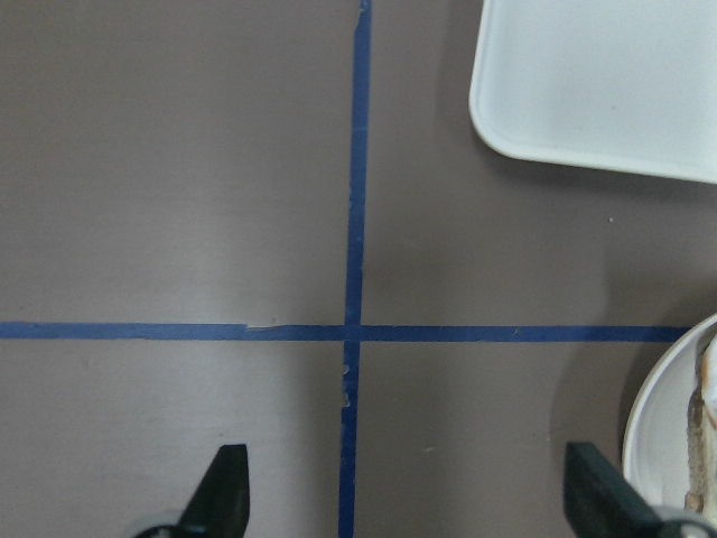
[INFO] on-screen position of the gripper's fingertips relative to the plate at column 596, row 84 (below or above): below
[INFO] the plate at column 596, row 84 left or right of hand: right
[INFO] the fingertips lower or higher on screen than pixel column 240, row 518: higher
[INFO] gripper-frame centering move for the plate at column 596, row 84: right: 4.8 in and up: 5.9 in
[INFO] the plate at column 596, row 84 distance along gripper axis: 6.3 in
